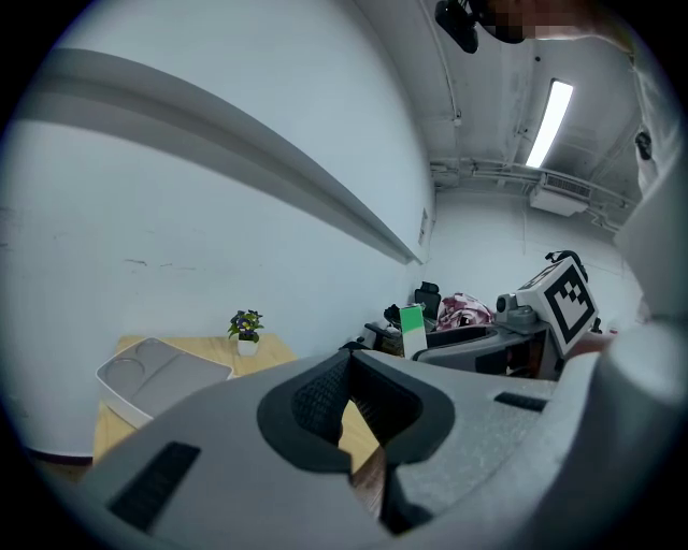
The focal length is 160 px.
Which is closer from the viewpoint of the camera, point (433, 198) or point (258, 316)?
point (258, 316)

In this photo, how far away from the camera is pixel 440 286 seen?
275.5 centimetres

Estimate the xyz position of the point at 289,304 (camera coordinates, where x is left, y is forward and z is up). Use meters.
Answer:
(0.289, 0.797, -0.161)

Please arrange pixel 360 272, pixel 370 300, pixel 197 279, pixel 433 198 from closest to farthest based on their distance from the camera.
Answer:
pixel 197 279 → pixel 360 272 → pixel 370 300 → pixel 433 198

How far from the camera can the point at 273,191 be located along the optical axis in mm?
600

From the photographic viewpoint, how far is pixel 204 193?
0.400m

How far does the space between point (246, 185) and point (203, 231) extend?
229 millimetres

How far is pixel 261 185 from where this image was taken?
553mm

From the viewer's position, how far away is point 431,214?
8.868 ft

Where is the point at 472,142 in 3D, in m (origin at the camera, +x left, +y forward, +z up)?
(-1.792, 1.566, 1.866)

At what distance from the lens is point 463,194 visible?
2.584 meters

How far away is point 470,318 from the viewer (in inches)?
25.79

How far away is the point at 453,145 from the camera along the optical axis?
67.79 inches

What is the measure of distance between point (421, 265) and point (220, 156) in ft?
10.144

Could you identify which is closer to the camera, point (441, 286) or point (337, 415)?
point (337, 415)

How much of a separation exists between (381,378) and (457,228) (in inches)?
134.95

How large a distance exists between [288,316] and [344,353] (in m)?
0.787
